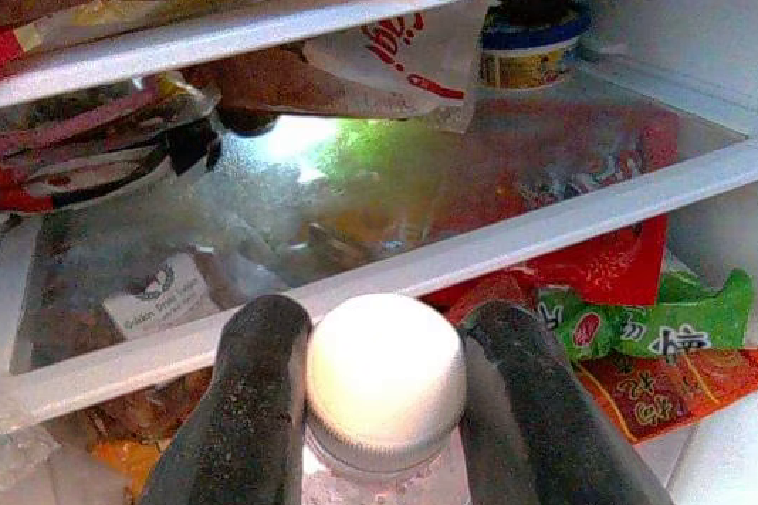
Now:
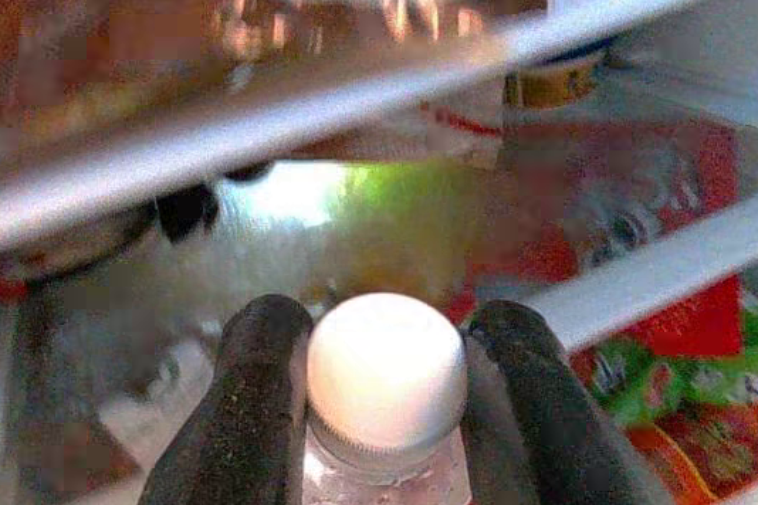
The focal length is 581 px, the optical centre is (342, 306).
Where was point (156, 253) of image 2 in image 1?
[164, 184]
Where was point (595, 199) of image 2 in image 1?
[550, 167]
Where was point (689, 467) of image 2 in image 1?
[616, 413]
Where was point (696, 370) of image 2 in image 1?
[624, 323]
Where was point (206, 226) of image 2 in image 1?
[208, 164]
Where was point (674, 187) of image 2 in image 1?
[620, 162]
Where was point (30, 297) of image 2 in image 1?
[53, 214]
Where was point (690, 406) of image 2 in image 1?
[623, 359]
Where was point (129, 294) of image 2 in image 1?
[137, 216]
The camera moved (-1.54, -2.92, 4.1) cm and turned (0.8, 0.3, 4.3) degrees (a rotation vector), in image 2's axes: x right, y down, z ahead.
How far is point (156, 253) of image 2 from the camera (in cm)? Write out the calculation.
In image 1: (164, 184)
Lens distortion: small
With the camera's turn undone = (164, 184) rotated by (-0.8, -0.3, -4.3) degrees = (153, 206)
Shift in y = 206 - 253 = -47 px
Pixels from centre = 206 - 306 = -100 px
Depth = (focal length * move down - pixels from centre * move ahead) / shift = (581 * (-2.92) - (-100) * 4.1) / (-47) = (-1696.52 - (-410)) / (-47) = -1286.52 / (-47) = 27.4 cm
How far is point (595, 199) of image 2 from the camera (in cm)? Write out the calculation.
In image 1: (550, 167)
Lens distortion: small
With the camera's turn undone = (550, 167) rotated by (-0.8, -0.3, -4.3) degrees = (535, 161)
Shift in x = 535 - 595 = -60 px
Pixels from centre = 535 - 342 = 193 px
Depth = (focal length * move right - pixels from centre * move ahead) / shift = (581 * (-1.54) - 193 * 4.1) / (-60) = (-894.74 - 791.3) / (-60) = -1686.04 / (-60) = 28.1 cm
